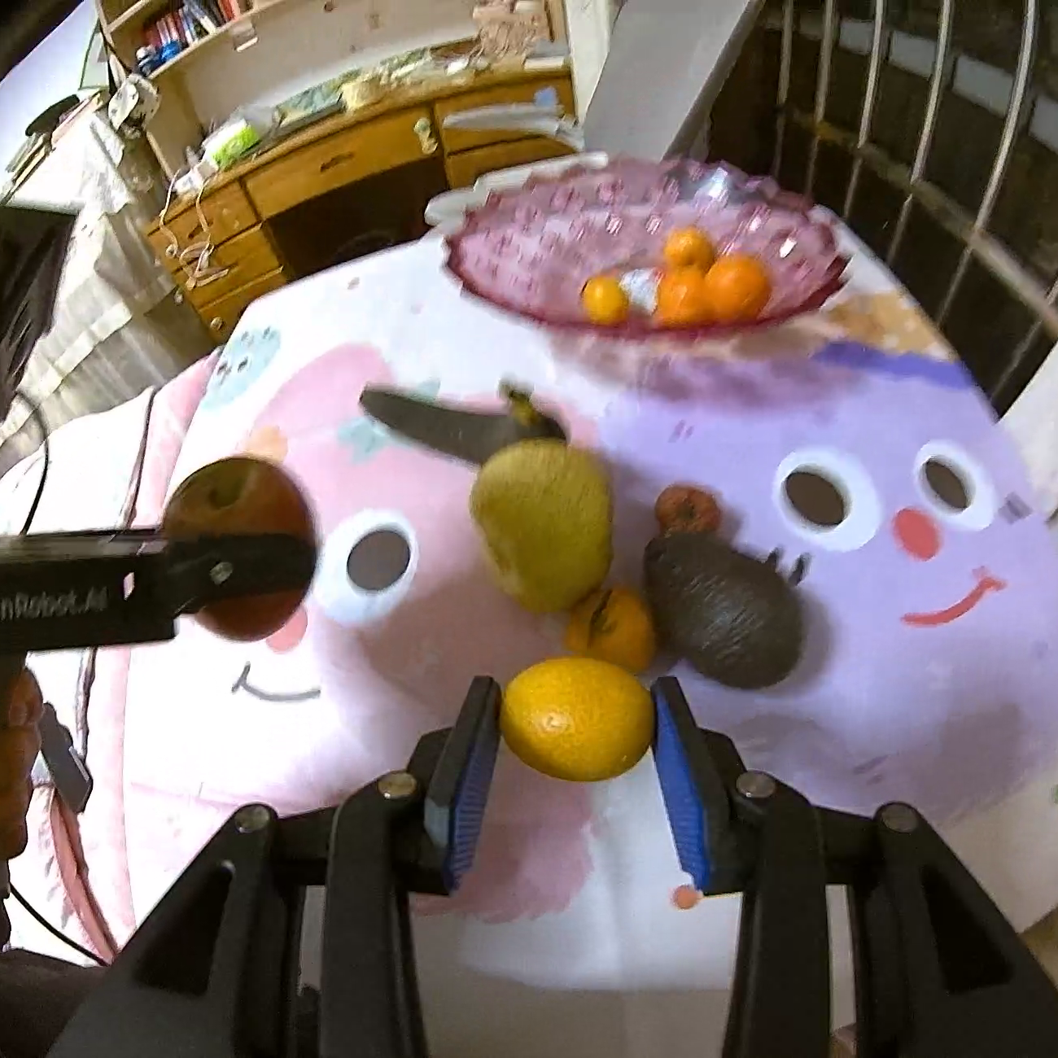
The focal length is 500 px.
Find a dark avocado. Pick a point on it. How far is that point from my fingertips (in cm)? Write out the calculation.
Where the fingertips would meet: at (578, 698), depth ≈ 12.9 cm
Dark avocado: at (727, 611), depth ≈ 18.3 cm
Ahead = object depth − fingertip depth = 18.3 − 12.9 = 5.4 cm
Right of the fingertips ≈ 5.7 cm
Down from the fingertips ≈ -1.7 cm
Distance = √(ahead² + right² + down²) = √(5.4² + 5.7² + (-1.7)²) = 8.0 cm
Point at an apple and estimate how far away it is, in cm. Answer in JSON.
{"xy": [239, 494], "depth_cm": 13.6}
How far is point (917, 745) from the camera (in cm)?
19.1
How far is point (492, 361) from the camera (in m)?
0.33
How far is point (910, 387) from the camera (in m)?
0.28
